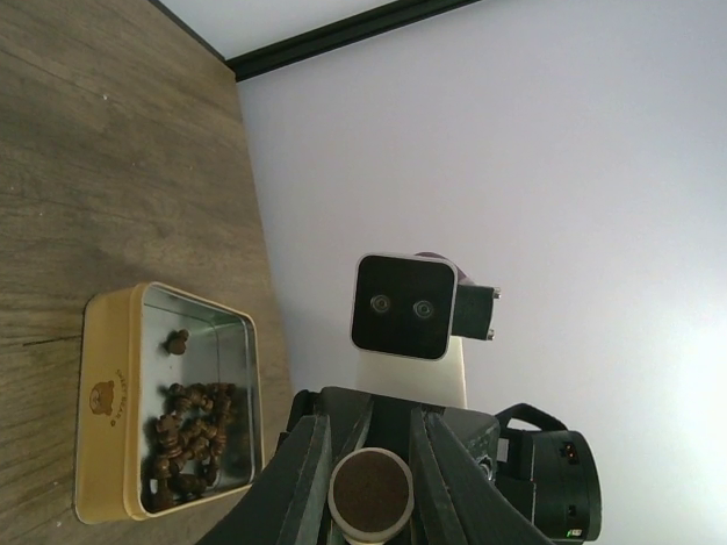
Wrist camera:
[INFO] estimated depth of the point at column 561, row 237 (mm): 689
[INFO] estimated depth of the point at column 352, row 153 (mm): 769
[INFO] estimated depth of the point at column 656, row 437 (mm): 651
[INFO] estimated depth of the point at column 581, row 71 (mm): 685
[INFO] estimated depth of the point at column 158, row 213 (mm): 497
[INFO] estimated depth of the point at column 630, row 380 (mm): 661
[INFO] the point at column 571, row 131 depth (mm): 688
